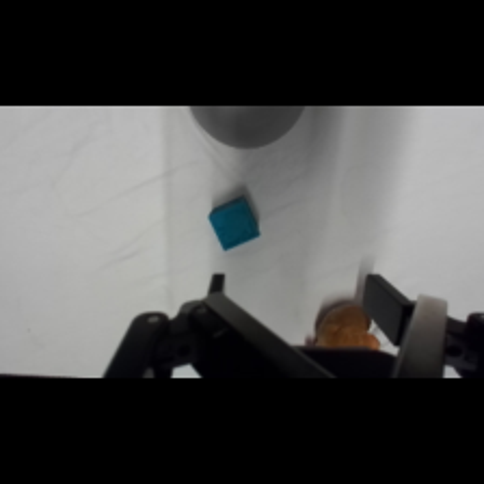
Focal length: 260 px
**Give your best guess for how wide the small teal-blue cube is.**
Around 6.1 centimetres.

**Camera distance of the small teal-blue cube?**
Around 36.0 centimetres.

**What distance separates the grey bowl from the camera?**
Around 36.2 centimetres.

